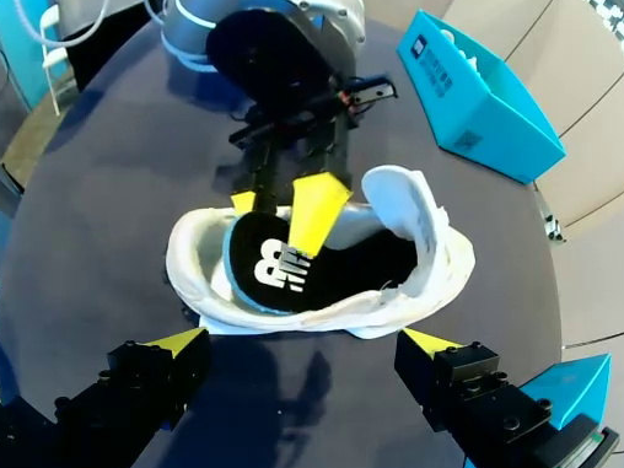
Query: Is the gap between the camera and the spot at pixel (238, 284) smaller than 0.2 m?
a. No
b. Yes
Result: b. Yes
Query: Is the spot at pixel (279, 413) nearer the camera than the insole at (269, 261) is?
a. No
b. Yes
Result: a. No
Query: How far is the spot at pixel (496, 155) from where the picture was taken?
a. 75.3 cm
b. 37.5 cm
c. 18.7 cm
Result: b. 37.5 cm
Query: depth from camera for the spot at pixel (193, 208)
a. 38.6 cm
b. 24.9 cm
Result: b. 24.9 cm
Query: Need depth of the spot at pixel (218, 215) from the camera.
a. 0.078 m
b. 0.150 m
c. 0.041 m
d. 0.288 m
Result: b. 0.150 m
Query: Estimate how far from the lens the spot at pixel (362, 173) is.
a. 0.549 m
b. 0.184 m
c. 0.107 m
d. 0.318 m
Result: d. 0.318 m
